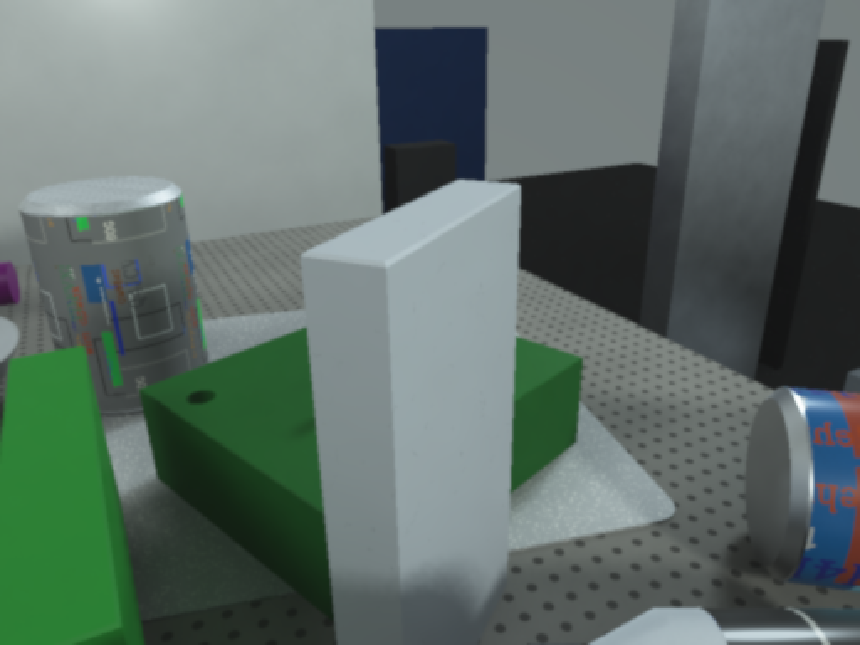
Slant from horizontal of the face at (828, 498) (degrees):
63
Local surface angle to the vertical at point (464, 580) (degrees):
0
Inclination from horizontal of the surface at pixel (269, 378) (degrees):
0
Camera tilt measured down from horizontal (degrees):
23
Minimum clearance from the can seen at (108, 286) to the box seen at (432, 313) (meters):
0.187
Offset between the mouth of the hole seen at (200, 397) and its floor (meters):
0.005
